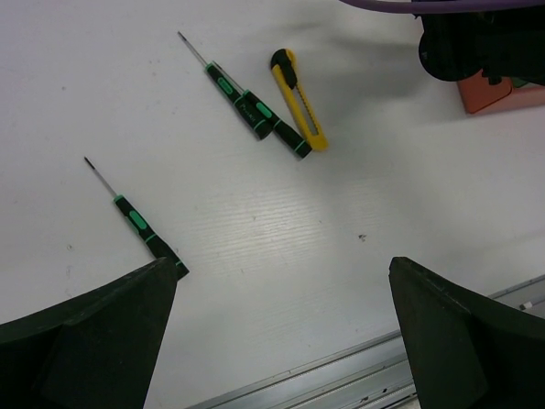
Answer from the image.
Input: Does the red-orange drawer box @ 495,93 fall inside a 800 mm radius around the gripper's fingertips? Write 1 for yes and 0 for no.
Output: 1
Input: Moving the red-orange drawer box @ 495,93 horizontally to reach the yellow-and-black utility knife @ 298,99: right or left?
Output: left
